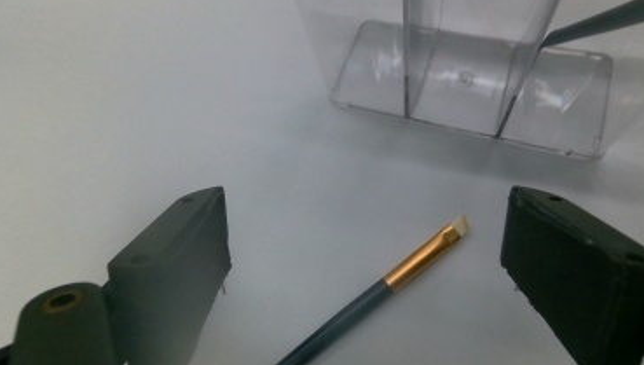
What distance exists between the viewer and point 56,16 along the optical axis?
262 mm

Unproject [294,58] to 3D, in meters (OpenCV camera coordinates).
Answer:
(-0.015, -0.067, 0.207)

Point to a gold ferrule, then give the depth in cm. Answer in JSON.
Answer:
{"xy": [421, 261], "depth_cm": 14.6}

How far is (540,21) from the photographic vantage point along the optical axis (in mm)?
103

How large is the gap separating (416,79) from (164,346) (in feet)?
0.415

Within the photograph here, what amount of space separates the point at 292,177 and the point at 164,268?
11.4 centimetres

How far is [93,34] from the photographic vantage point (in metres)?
0.248

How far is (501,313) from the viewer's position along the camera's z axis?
5.45 inches

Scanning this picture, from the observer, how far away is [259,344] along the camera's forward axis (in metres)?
0.152

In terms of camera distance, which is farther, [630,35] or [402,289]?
[402,289]

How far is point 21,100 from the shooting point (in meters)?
0.236

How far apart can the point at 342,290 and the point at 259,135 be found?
0.087 m

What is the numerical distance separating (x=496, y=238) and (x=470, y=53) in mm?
73

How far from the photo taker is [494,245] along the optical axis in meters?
0.149

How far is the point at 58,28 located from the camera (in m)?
0.257

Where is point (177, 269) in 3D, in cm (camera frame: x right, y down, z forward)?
(-2.7, 1.6, 7.0)

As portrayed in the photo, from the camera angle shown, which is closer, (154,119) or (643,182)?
(643,182)

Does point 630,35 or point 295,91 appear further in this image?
point 295,91

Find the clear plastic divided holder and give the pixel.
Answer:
(470,79)
